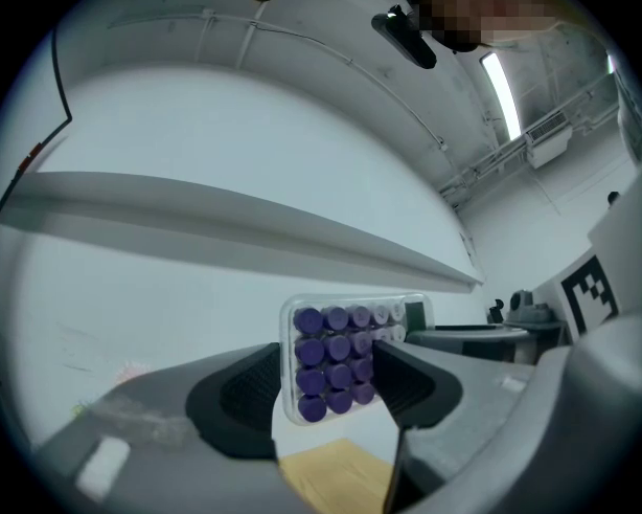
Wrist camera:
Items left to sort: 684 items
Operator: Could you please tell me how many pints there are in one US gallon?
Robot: 8 pints
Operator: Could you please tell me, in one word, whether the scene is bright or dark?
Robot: Bright
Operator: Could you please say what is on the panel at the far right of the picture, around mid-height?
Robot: It is a black and white square marker, like a fiducial tag.
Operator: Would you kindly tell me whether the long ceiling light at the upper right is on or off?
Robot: It is on
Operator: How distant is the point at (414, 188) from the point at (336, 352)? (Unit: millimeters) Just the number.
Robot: 1579
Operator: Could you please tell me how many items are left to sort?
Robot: 684 items
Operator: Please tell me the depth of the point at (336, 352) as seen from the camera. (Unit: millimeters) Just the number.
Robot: 83
